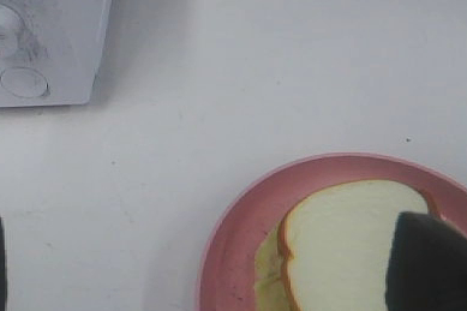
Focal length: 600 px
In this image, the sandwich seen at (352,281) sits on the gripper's right.
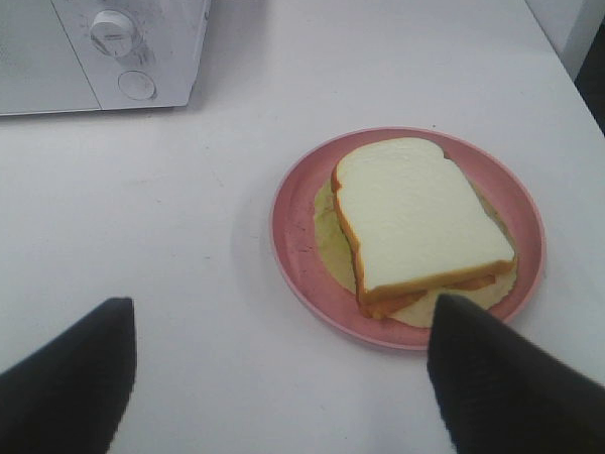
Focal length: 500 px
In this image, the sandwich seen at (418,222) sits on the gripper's right.
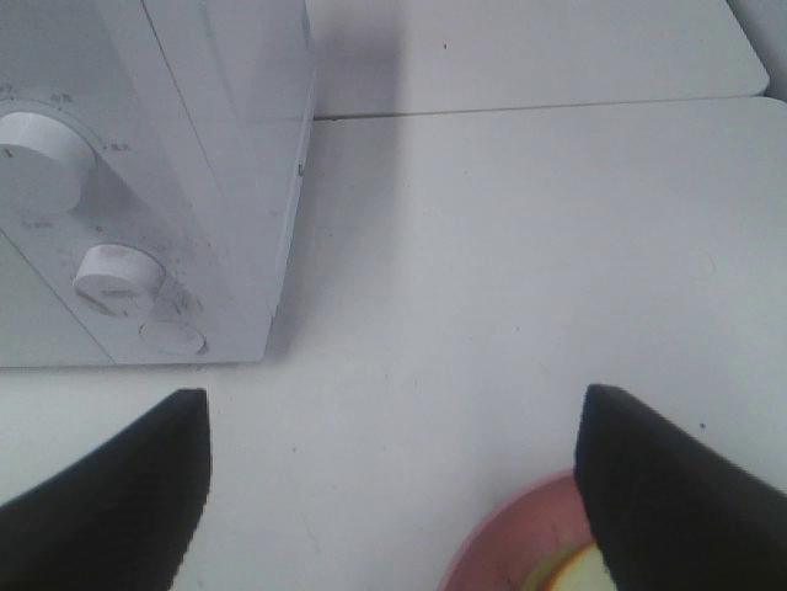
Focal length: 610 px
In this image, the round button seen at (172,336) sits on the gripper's left.
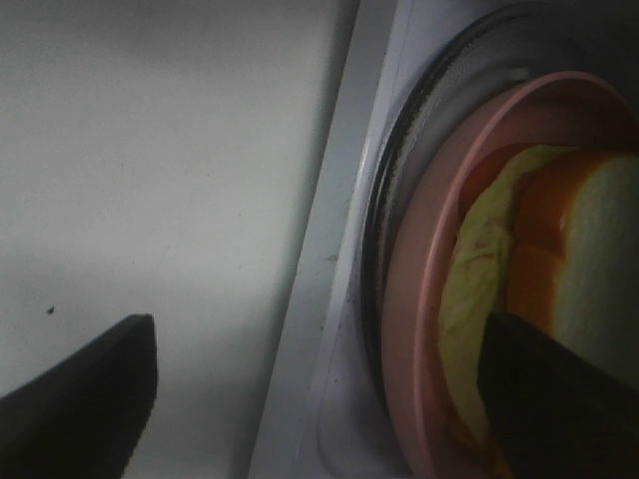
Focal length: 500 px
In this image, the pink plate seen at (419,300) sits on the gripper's right.
